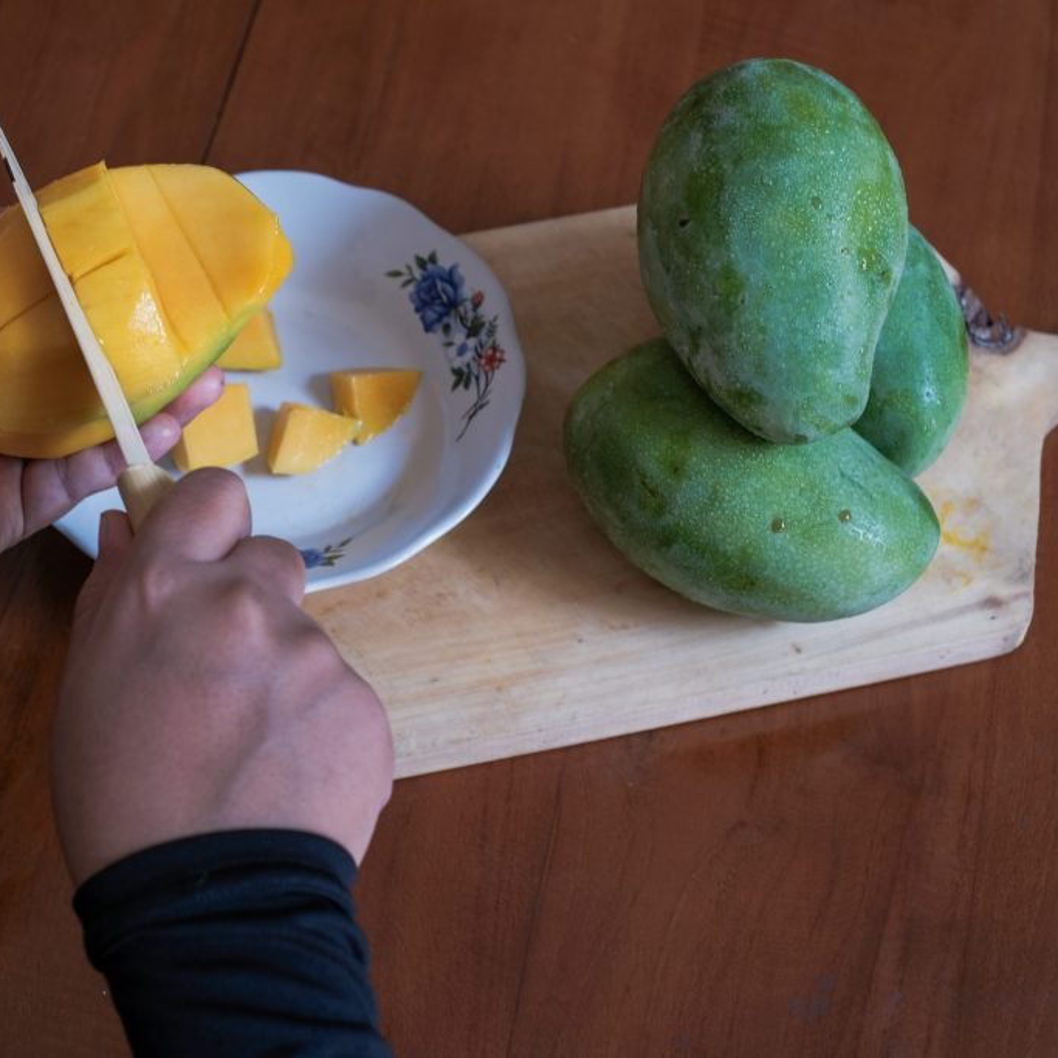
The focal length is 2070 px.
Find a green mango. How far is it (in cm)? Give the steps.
Location: (775, 243)
Opposite edges: (759, 59), (787, 443)
Apparent size = sqrt((787 - 759)^2 + (443 - 59)^2) = 385 px
Physical size ≈ 11.5 cm
Depth = focal length * physical size / apparent size = 2070 * 11.5 / 385 = 61.8 cm
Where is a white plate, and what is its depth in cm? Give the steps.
Location: (374, 327)
Opposite edges: (343, 584), (401, 200)
Apparent size = sqrt((401 - 343)^2 + (584 - 200)^2) = 388 px
Physical size ≈ 13.8 cm
Depth = focal length * physical size / apparent size = 2070 * 13.8 / 388 = 73.6 cm
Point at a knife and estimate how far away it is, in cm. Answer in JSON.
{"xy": [106, 384], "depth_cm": 60.8}
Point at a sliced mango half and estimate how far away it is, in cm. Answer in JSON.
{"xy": [126, 290], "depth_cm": 63.3}
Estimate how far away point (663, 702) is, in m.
0.684
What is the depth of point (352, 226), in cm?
75.1
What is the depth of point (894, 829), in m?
0.669
